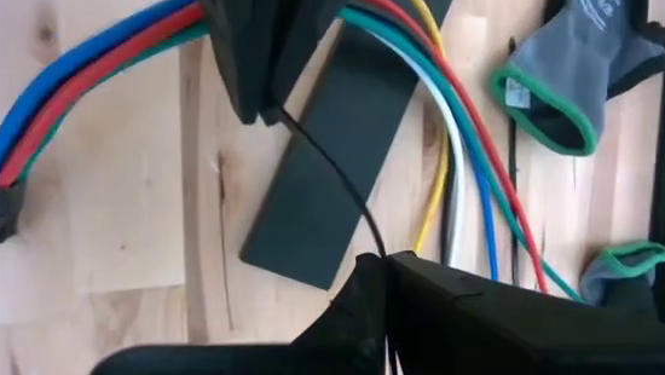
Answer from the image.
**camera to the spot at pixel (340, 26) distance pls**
About 8.2 in from the camera.

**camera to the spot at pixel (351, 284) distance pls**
About 3.2 in from the camera.

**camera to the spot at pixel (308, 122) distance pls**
About 8.0 in from the camera.

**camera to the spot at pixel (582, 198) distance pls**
About 11.0 in from the camera.

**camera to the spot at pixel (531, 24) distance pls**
About 9.9 in from the camera.

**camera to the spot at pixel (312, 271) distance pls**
About 8.3 in from the camera.

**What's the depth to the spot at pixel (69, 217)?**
About 6.8 in from the camera.

